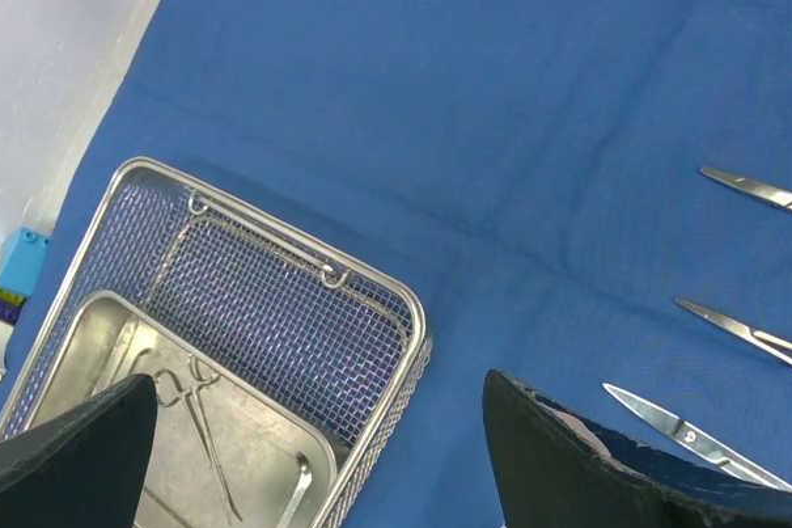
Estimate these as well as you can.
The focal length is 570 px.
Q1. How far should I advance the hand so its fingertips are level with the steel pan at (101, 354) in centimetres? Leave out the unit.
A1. 18.1

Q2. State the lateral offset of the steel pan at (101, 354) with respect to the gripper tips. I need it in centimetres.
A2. left 17.3

